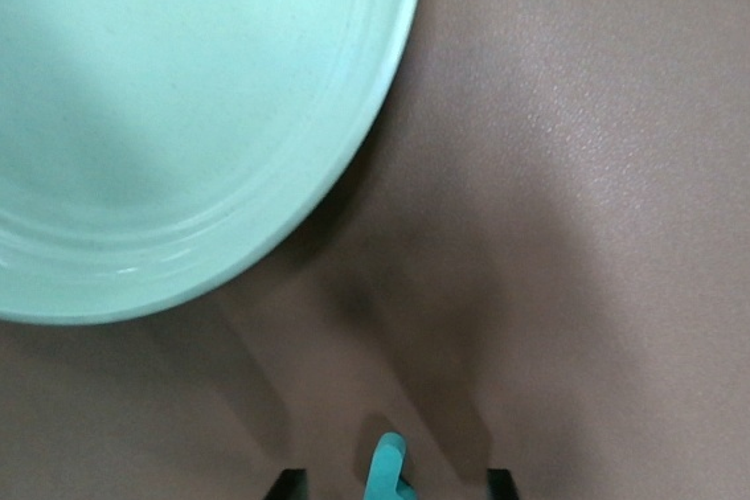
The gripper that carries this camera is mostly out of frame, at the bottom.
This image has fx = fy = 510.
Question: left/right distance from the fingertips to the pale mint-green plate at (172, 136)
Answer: Just about 2.4 inches left.

